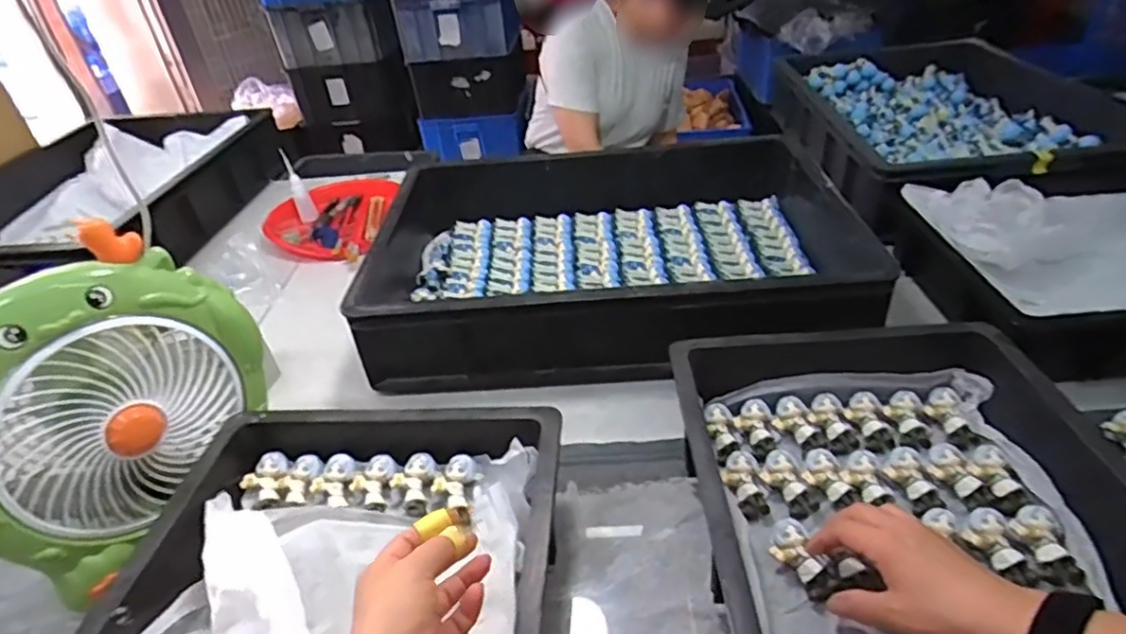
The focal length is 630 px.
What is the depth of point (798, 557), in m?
0.474
